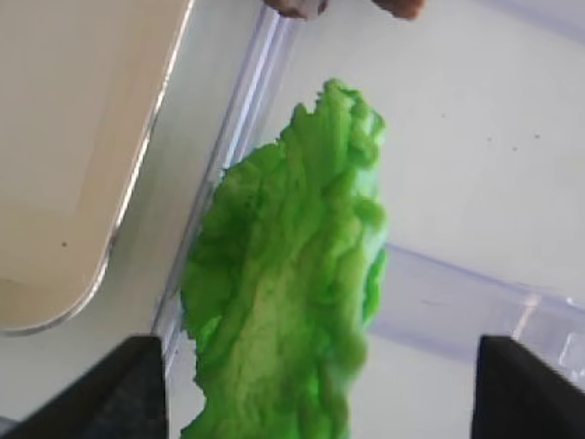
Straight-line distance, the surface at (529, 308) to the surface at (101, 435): 20.3 centimetres.
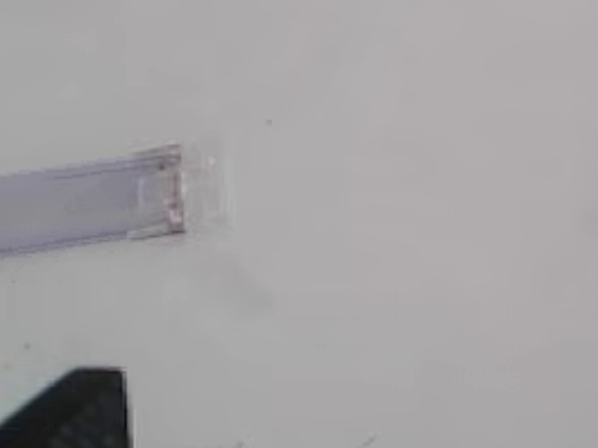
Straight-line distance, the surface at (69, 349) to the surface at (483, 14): 21.5 centimetres.
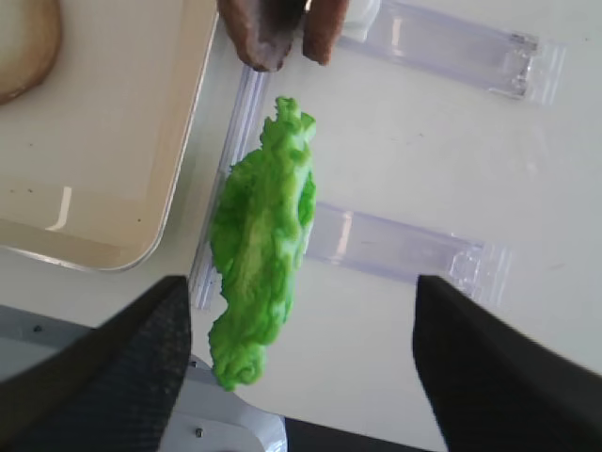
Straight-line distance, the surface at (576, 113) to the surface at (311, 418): 24.8 centimetres.
